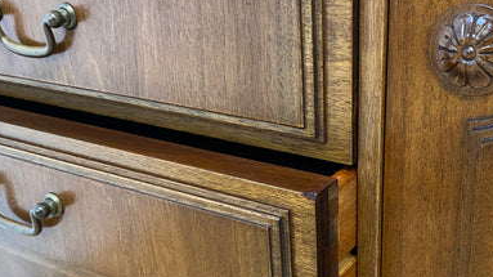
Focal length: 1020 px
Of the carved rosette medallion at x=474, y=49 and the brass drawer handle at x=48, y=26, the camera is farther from the brass drawer handle.
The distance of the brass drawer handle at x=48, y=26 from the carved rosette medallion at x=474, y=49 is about 30.4cm.
